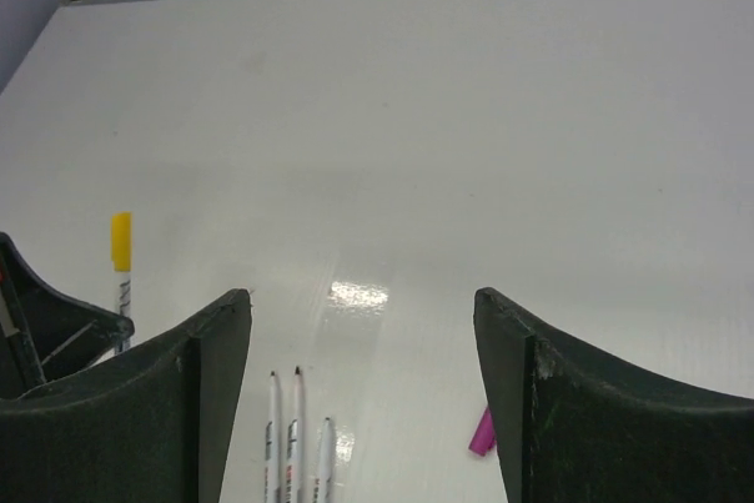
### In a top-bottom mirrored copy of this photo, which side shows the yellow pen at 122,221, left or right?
left

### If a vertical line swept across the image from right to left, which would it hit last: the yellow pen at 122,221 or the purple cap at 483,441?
the yellow pen

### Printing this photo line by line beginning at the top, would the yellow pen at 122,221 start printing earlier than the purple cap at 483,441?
yes

